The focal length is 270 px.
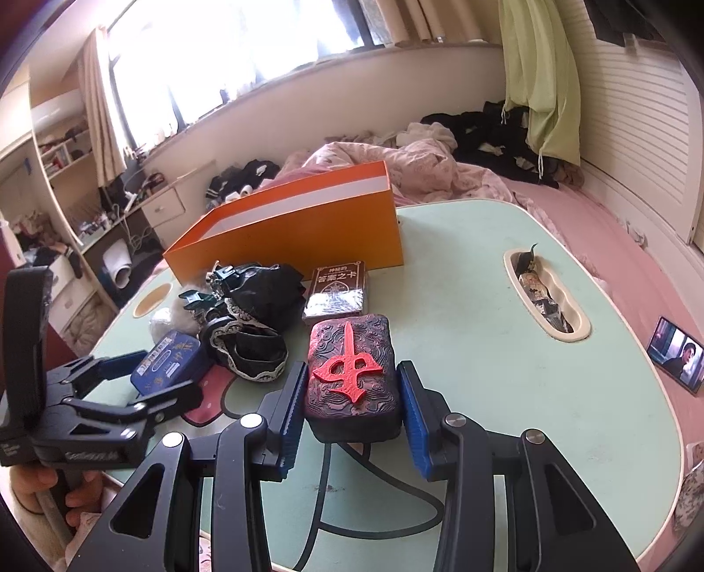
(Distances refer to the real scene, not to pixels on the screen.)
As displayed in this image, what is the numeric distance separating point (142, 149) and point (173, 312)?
7.810ft

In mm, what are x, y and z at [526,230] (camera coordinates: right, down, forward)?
(183, -68, 228)

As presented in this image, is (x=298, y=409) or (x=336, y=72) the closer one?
(x=298, y=409)

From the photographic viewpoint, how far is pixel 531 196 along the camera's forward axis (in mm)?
635

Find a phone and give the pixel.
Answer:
(676,354)

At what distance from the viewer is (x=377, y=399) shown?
0.316 ft

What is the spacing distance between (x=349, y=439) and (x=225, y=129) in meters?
1.823

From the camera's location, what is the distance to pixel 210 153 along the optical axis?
1466 mm

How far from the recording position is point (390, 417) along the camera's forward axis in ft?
0.305

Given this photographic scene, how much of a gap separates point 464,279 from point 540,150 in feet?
2.995

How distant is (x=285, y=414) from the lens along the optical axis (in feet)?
0.267

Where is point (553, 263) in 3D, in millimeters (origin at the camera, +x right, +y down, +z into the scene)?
(176, -28, 182)

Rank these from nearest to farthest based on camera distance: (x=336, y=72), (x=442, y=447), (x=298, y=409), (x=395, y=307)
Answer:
(x=442, y=447) → (x=298, y=409) → (x=395, y=307) → (x=336, y=72)

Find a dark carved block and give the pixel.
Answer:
(352, 374)

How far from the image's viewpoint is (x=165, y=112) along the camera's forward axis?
53.55 inches

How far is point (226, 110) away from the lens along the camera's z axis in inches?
49.26

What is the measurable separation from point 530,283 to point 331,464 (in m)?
0.191

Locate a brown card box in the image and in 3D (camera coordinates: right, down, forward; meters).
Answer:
(336,292), at (-0.008, -0.003, 0.203)

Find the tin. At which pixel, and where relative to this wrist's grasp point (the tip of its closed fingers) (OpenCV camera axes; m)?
(172,365), offset (-0.138, 0.017, 0.046)

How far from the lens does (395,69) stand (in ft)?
3.034

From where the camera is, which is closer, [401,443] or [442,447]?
[442,447]
